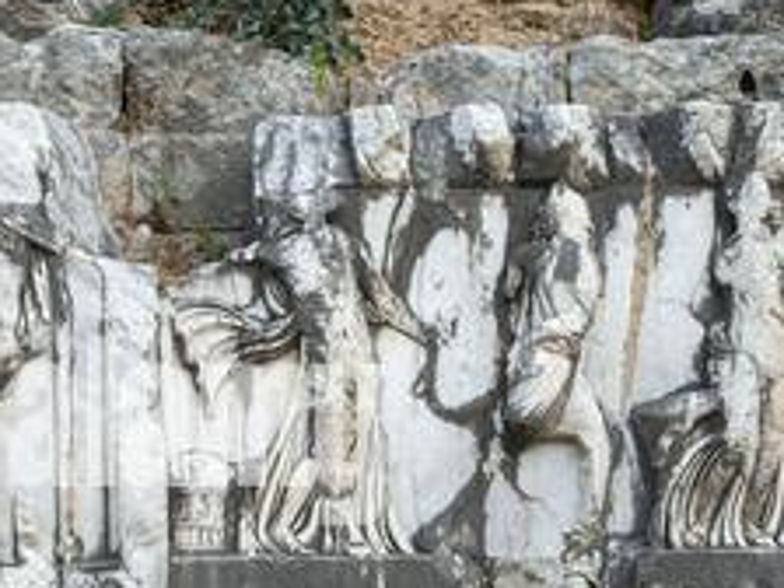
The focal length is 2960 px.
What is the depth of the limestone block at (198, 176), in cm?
752.3
